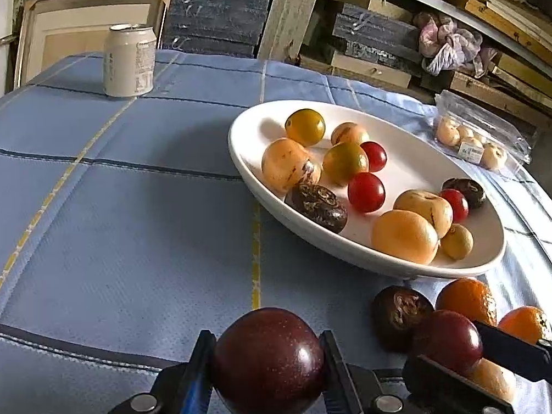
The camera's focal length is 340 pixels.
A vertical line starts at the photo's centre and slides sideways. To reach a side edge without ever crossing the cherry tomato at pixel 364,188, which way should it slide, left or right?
left
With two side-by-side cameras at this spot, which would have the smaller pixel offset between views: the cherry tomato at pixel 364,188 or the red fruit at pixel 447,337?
the cherry tomato
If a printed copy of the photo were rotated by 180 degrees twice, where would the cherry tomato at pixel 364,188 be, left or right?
right
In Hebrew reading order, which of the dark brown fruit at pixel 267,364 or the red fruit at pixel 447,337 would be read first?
the red fruit
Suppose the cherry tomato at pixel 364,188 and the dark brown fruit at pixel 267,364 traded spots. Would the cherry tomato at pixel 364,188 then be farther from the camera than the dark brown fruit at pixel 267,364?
no
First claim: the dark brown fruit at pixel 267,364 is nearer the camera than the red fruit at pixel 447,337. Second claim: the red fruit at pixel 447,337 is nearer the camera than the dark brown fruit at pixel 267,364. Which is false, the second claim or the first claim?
the second claim
